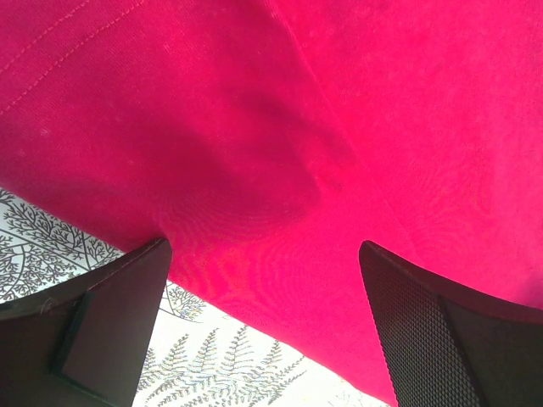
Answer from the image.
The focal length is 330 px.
How far back from the lens is the red fabric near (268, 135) in centimeters? Digits only. -> 13.9
Is the closest approach of the TCP's axis to the red fabric within 2.2 cm? (yes/no) -> no
